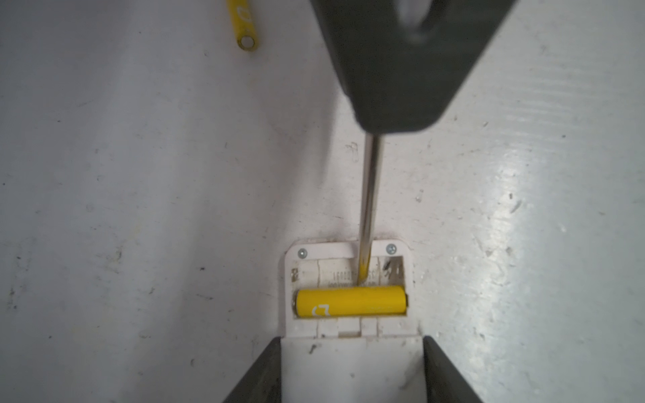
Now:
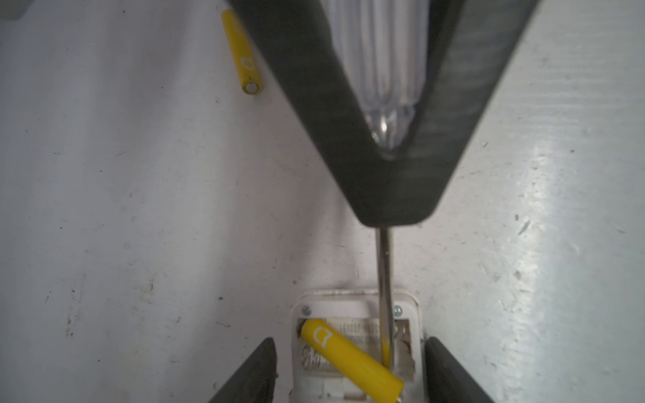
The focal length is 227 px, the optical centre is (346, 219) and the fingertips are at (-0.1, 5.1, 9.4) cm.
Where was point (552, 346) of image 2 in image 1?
[536, 318]
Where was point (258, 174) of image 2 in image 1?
[251, 137]
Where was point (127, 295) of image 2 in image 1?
[89, 264]
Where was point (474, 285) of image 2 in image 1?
[468, 260]
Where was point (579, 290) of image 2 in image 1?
[562, 267]
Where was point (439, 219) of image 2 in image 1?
[438, 194]
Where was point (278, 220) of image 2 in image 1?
[272, 187]
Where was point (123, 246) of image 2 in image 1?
[85, 209]
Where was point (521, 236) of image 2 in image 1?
[513, 214]
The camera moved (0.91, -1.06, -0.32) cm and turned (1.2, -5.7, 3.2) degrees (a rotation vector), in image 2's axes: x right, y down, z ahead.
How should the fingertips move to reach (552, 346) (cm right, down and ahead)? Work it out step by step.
In image 1: (536, 318)
Lens distortion: small
Without the rotation = (536, 318) rotated by (-1.2, 5.7, -3.2) degrees = (586, 321)
Parallax in x = 586 - 552 = 34 px
Pixels from centre = 586 - 346 = 240 px
Depth = (focal length · move right - pixels from centre · move ahead) / parallax = (227 · 0.91 - 240 · (-0.32)) / 34 = (206.57 - (-76.8)) / 34 = 283.37 / 34 = 8.3 cm
Right of the camera ≈ 7.6 cm
Down from the camera ≈ 4.3 cm
Offset = (right, down, depth) - fingertips = (7.6, 4.3, 8.3) - (-0.1, 5.1, 9.4) = (7.7, -0.8, -1.1) cm
Between the fingers? no
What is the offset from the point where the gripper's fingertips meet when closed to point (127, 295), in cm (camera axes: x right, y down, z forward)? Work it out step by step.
In image 1: (89, 264)
Lens distortion: small, but non-square pixels can throw off triangulation
Depth ≈ 13.4 cm
Right of the camera ≈ -13.0 cm
Down from the camera ≈ 4.2 cm
Offset = (right, down, depth) - fingertips = (-13.0, 4.2, 13.4) - (-0.1, 5.1, 9.4) = (-12.9, -0.9, 4.0) cm
Between the fingers? no
